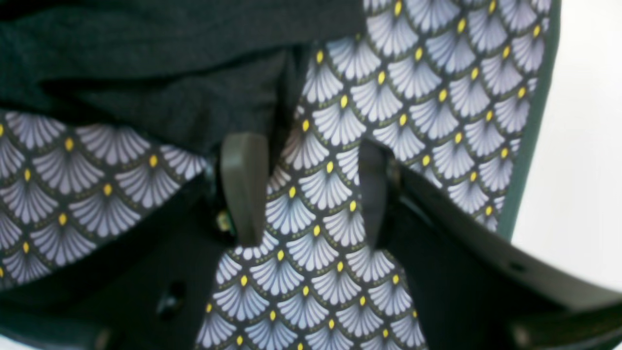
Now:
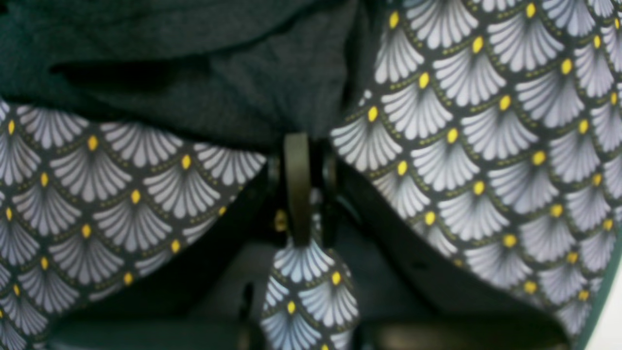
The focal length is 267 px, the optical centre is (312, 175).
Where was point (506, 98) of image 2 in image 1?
[403, 116]
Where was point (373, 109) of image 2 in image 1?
[306, 121]
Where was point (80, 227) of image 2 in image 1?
[57, 216]
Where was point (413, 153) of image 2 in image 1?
[338, 156]
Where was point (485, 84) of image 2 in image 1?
[388, 106]
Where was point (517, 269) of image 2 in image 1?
hidden
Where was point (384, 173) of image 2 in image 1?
[315, 171]
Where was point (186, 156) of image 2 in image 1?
[154, 156]
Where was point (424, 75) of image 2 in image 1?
[344, 97]
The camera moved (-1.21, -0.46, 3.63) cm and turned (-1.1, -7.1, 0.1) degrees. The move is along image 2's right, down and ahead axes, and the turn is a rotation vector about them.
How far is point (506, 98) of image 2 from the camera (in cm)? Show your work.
Match in image 1: (403, 116)
Lens distortion: small
Without the rotation = (403, 116) rotated by (1.1, 7.1, -0.1) degrees = (442, 107)
Disparity in x = 442 − 506 = -64 px
Pixels from centre = 442 − 312 = 130 px
Depth = (focal length × move right − pixels from centre × move ahead) / disparity = (267 × (-1.21) − 130 × 3.63) / (-64) = (-323.07 − 471.9) / (-64) = -794.97 / (-64) = 12.4 cm
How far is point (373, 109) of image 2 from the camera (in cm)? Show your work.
Match in image 1: (306, 121)
Lens distortion: small
Without the rotation = (306, 121) rotated by (1.1, 7.1, -0.1) degrees = (339, 115)
Disparity in x = 339 − 373 = -34 px
Pixels from centre = 339 − 312 = 27 px
Depth = (focal length × move right − pixels from centre × move ahead) / disparity = (267 × (-1.21) − 27 × 3.63) / (-34) = (-323.07 − 98.01) / (-34) = -421.08 / (-34) = 12.4 cm
